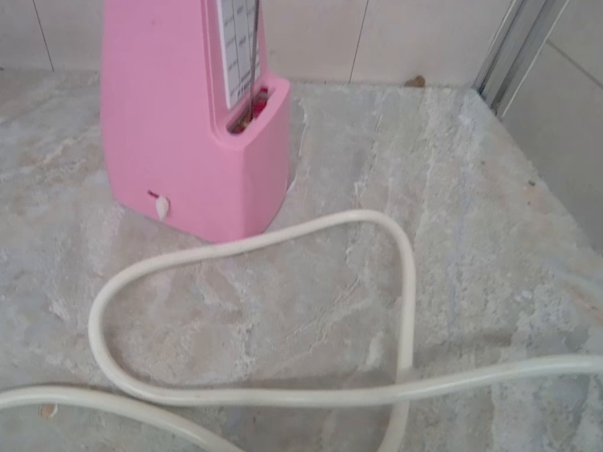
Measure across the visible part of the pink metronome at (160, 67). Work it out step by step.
Actual span ≈ 9.2 cm
Edge pixels: (101, 67), (267, 67)
Span in pixels = 267 - 101 = 166 px
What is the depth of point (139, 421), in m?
0.18
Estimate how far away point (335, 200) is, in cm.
28.7
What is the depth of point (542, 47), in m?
0.39
